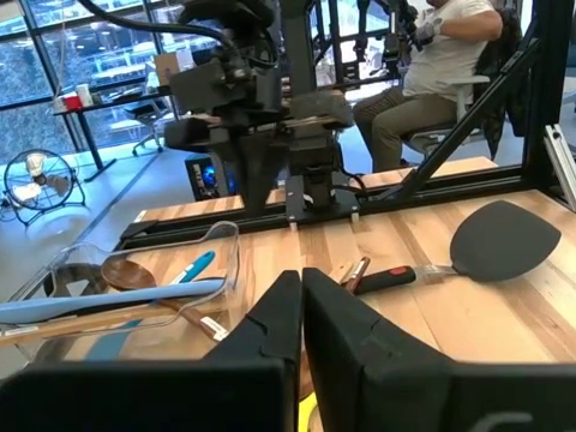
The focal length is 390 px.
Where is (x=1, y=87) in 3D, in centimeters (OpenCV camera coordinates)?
(-329.4, -148.6, 427.1)

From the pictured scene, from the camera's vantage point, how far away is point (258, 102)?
1.079ft

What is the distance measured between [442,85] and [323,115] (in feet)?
5.542

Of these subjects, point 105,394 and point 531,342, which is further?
point 531,342

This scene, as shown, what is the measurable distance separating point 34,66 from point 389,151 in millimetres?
4268

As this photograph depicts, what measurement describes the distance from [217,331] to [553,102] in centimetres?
59.7

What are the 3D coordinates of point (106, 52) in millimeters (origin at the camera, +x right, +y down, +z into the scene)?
(-1998, -1799, 4154)

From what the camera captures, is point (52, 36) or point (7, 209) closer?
point (7, 209)

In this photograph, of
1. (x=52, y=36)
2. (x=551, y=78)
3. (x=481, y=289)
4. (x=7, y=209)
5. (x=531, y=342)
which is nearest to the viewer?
(x=531, y=342)

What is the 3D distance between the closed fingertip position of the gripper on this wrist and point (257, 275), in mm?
468

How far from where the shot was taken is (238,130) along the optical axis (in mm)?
345

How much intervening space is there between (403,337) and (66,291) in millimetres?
627

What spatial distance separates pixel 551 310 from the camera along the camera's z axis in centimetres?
41.9

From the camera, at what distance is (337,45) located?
2.195 metres

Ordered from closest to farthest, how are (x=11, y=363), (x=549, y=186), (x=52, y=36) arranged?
1. (x=549, y=186)
2. (x=11, y=363)
3. (x=52, y=36)

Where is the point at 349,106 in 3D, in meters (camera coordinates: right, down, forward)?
(0.051, -0.092, 0.329)

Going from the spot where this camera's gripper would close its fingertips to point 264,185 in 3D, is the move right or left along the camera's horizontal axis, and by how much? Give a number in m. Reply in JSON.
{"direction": "left", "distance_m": 0.026}

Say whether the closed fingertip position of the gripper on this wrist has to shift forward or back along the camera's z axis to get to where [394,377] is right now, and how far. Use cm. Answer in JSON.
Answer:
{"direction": "back", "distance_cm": 6.0}

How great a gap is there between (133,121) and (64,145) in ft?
3.009

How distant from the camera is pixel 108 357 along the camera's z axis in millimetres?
442

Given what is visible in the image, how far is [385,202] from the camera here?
0.680 meters

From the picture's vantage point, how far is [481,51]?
1671 mm

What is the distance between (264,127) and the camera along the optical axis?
33.9 centimetres

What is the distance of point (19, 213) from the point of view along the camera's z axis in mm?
3433

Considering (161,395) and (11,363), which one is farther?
(11,363)

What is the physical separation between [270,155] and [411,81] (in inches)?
67.82

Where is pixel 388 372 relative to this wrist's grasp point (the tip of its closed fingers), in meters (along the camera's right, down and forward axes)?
(0.009, 0.001, -0.056)
